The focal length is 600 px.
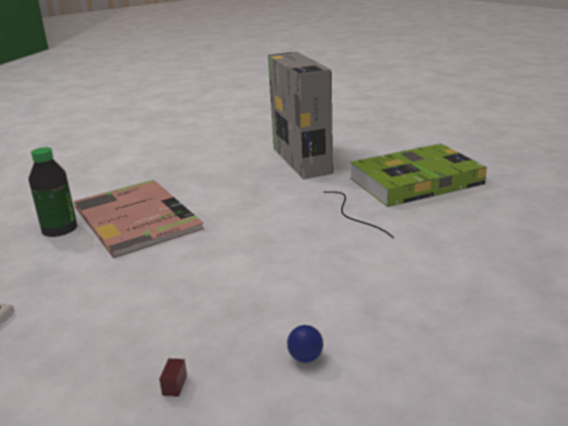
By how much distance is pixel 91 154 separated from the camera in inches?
49.53

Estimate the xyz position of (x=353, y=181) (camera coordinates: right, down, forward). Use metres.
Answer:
(0.125, -0.057, 1.071)

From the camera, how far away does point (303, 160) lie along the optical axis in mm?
1071

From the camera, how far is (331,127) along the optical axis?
106.3 cm

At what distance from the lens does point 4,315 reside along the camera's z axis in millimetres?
743

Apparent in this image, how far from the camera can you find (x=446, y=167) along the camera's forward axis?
1.026 meters

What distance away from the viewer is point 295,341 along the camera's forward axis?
63.4 cm

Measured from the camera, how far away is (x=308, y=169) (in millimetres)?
1082

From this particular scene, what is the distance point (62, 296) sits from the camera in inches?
31.12

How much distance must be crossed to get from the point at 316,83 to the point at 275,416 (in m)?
0.604

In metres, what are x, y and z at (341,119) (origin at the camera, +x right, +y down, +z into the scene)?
(0.134, -0.218, 1.387)

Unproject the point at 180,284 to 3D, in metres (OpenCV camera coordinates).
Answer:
(-0.138, 0.094, 0.802)

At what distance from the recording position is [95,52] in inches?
88.04
